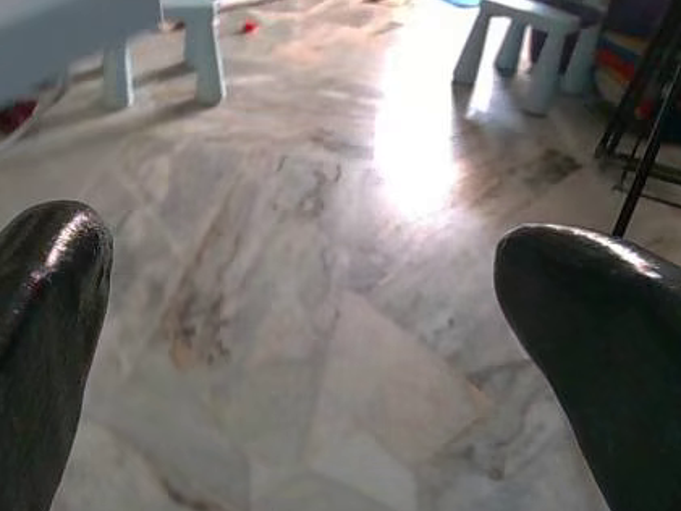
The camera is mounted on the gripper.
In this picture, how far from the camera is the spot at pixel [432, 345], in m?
The estimated depth of the spot at pixel [432, 345] from the camera is 1.233 m.
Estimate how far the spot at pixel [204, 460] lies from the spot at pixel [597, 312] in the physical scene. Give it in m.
The distance from the spot at pixel [597, 312] to the spot at pixel [204, 460] is 0.966 m.
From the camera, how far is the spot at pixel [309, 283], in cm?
The spot at pixel [309, 283] is at a depth of 130.4 cm.
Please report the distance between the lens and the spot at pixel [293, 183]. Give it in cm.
From the lens, the spot at pixel [293, 183] is about 156.4 cm away.
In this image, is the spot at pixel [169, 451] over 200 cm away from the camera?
No.
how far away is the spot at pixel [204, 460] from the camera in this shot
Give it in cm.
From the lens, the spot at pixel [204, 460] is about 97.8 cm away.
